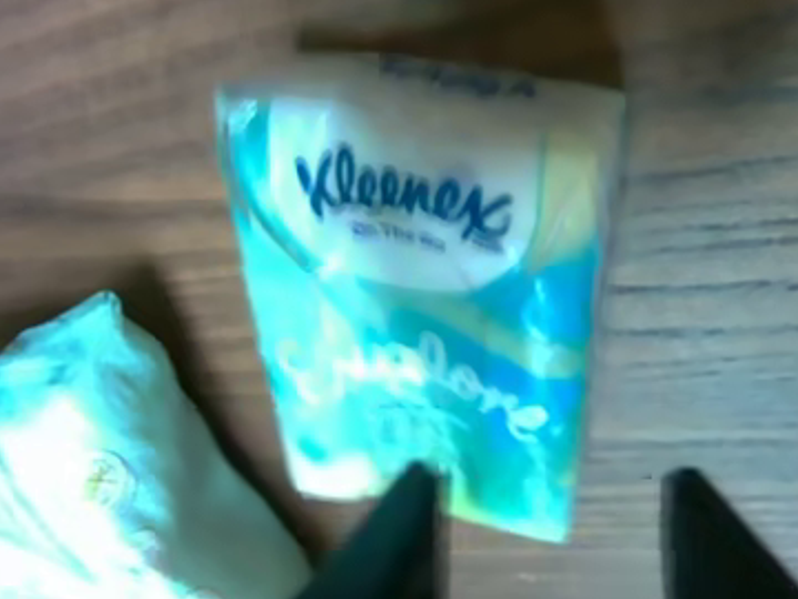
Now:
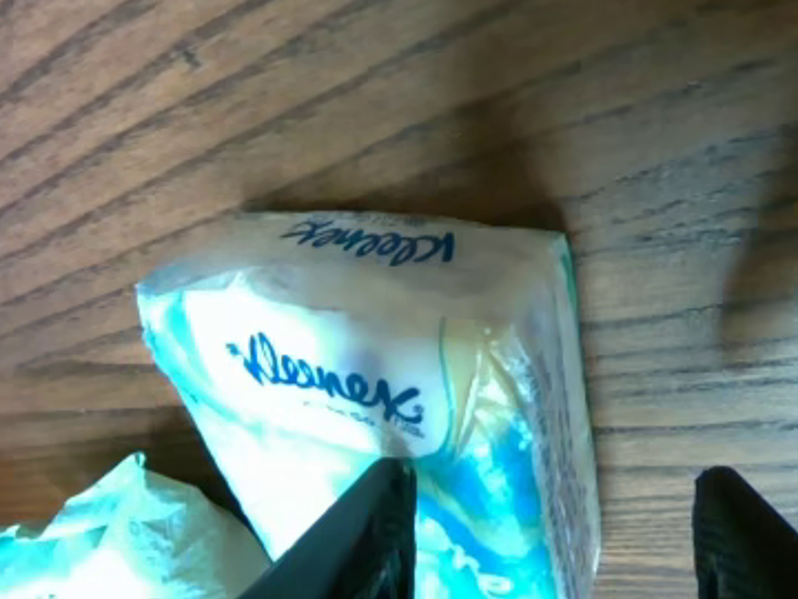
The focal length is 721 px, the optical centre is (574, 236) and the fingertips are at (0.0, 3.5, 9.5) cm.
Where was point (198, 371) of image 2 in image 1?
[262, 186]
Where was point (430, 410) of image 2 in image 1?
[517, 222]
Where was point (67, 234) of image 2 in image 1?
[76, 35]
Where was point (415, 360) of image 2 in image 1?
[513, 173]
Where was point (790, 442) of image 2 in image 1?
[791, 302]
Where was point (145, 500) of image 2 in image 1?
[112, 340]
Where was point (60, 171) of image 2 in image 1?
out of view
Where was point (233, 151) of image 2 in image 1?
out of view
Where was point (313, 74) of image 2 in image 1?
out of view
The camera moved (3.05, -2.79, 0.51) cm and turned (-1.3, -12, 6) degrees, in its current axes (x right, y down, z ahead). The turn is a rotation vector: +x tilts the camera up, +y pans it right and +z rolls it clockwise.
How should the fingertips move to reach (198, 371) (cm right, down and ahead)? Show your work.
In image 1: (262, 186)
Lens distortion: small
Corrected for the turn = (262, 186) rotated by (1.3, 12, -6) degrees = (424, 197)
Disparity in x = 424 - 198 = 226 px
Pixels from centre = 424 - 574 = -150 px
Depth = (focal length · move right - pixels from centre · move ahead) / disparity = (721 · 3.05 - (-150) · 0.51) / 226 = (2199.05 - (-76.5)) / 226 = 2275.55 / 226 = 10.1 cm
Right of the camera = (x - centre x) · depth / focal length = (198 - 574) · 10.1 / 721 = -5.3 cm
Down from the camera = (y - centre y) · depth / focal length = (371 - 236) · 10.1 / 721 = 1.9 cm
From the fingertips = (right, down, depth) - fingertips = (-5.3, 1.9, 10.1) - (0.0, 3.5, 9.5) = (-5.3, -1.6, 0.6) cm
Between the fingers? no
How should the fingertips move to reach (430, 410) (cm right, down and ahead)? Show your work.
In image 1: (517, 222)
Lens distortion: small
Corrected for the turn = (517, 222) rotated by (1.3, 12, -6) degrees = (666, 204)
Disparity in x = 666 - 430 = 236 px
Pixels from centre = 666 - 574 = 92 px
Depth = (focal length · move right - pixels from centre · move ahead) / disparity = (721 · 3.05 - 92 · 0.51) / 236 = (2199.05 - 46.92) / 236 = 2152.13 / 236 = 9.1 cm
Right of the camera = (x - centre x) · depth / focal length = (430 - 574) · 9.1 / 721 = -1.8 cm
Down from the camera = (y - centre y) · depth / focal length = (410 - 236) · 9.1 / 721 = 2.2 cm
From the fingertips = (right, down, depth) - fingertips = (-1.8, 2.2, 9.1) - (0.0, 3.5, 9.5) = (-1.8, -1.3, -0.4) cm
Between the fingers? maybe
